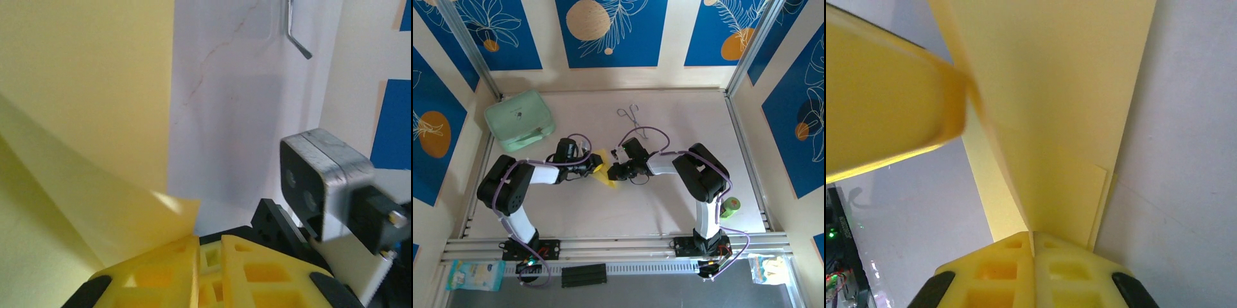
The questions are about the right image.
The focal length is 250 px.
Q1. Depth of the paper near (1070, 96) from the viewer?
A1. Approx. 8.0 centimeters.

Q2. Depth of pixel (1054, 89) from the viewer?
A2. Approx. 8.4 centimeters.

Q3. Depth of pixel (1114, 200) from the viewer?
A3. Approx. 7.6 centimeters.

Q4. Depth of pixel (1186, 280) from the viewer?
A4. Approx. 6.4 centimeters.

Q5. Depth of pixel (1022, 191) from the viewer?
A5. Approx. 9.8 centimeters.

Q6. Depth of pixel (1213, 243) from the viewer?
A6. Approx. 5.9 centimeters.

